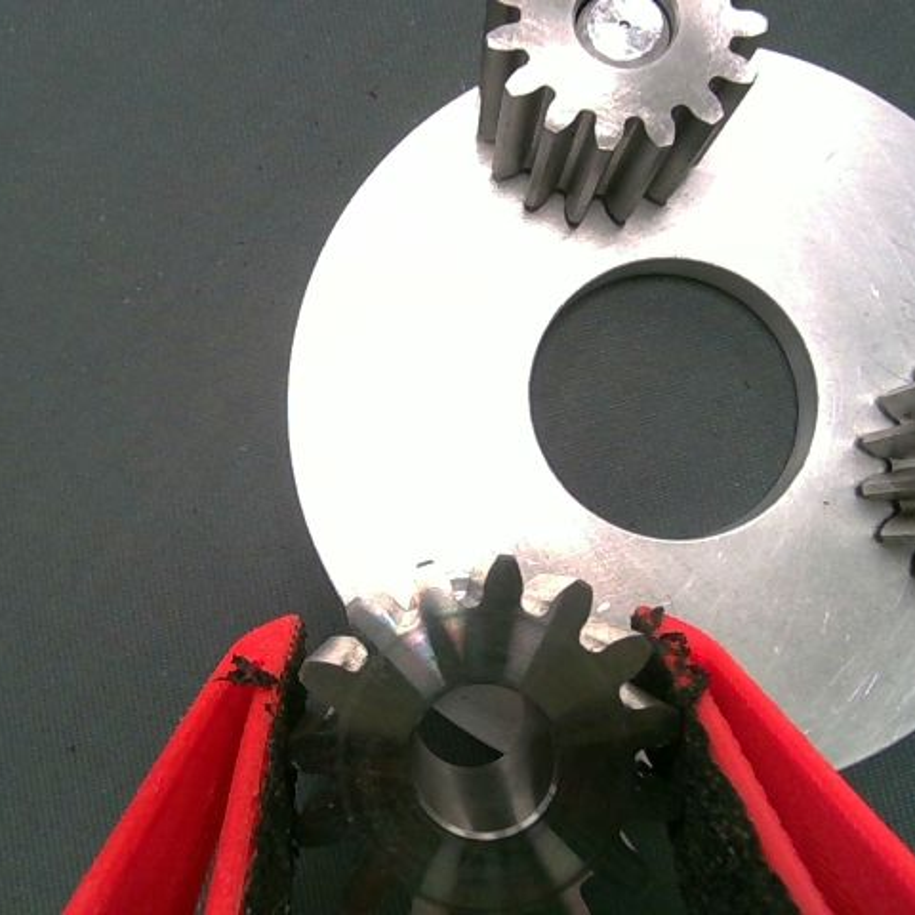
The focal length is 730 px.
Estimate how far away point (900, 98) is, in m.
0.145
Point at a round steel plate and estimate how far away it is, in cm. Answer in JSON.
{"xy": [416, 345], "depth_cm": 13.5}
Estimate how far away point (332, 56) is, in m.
0.150
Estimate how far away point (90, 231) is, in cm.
14.2
